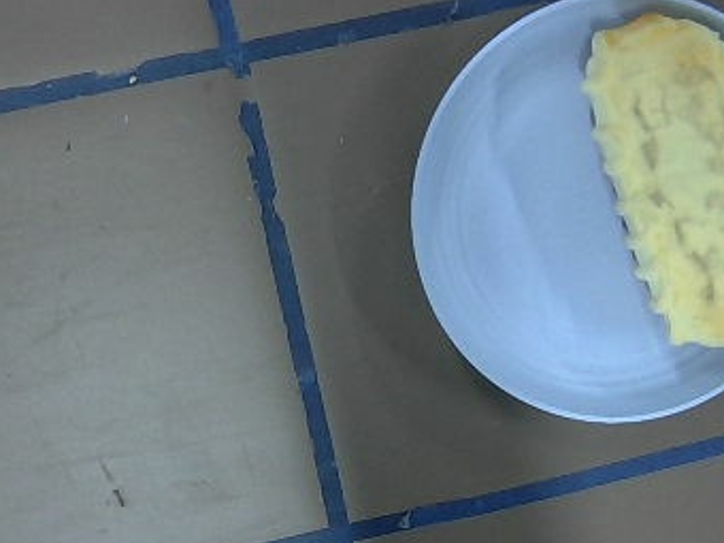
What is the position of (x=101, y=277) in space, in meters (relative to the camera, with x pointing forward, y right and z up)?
(0.472, -0.124, -0.003)

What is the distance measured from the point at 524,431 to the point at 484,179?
5.04 inches

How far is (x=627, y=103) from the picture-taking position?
44.3cm

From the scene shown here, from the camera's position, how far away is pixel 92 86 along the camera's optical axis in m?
0.47

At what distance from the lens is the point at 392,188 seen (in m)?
0.48

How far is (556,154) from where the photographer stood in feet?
1.58

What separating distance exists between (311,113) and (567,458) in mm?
214

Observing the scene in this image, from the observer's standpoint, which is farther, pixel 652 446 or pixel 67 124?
pixel 652 446

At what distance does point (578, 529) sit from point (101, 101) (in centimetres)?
31.6

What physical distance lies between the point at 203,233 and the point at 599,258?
19.3cm

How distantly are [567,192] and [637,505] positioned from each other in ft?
0.55

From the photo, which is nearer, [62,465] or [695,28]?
[695,28]

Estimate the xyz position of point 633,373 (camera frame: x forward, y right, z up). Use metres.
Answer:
(0.485, 0.134, -0.051)

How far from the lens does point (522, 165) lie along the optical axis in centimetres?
48.2

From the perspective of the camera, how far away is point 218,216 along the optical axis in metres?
0.47

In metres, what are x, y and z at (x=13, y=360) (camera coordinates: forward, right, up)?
(0.472, -0.166, -0.043)

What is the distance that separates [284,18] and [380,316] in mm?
147

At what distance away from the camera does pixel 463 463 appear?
0.49m

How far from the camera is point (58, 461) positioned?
0.48 m

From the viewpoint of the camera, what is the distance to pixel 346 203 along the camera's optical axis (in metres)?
0.48
